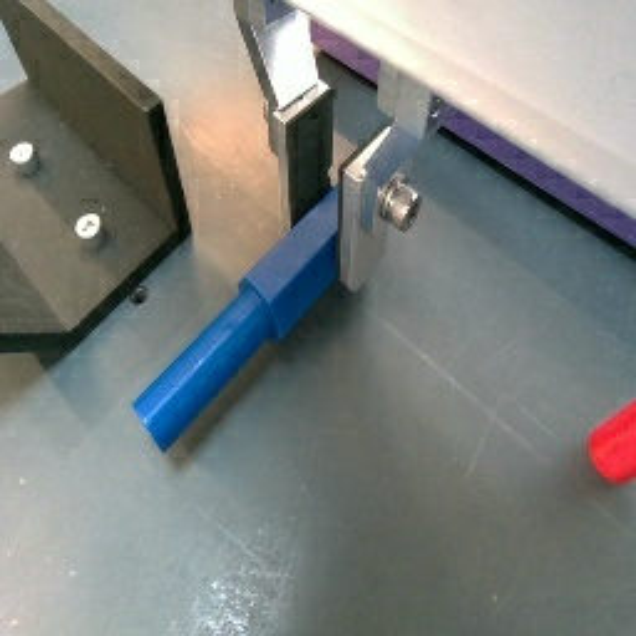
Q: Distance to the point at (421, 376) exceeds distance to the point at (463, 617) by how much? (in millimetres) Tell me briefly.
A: 32 millimetres, approximately.
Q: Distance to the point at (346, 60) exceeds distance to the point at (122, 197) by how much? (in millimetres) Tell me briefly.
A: 52 millimetres, approximately.
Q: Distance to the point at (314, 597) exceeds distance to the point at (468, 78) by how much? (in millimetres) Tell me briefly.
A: 46 millimetres, approximately.
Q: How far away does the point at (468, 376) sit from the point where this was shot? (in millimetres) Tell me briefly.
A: 145 millimetres or so.
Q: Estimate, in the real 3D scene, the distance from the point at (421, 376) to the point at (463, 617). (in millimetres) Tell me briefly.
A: Around 59 millimetres, point to point.
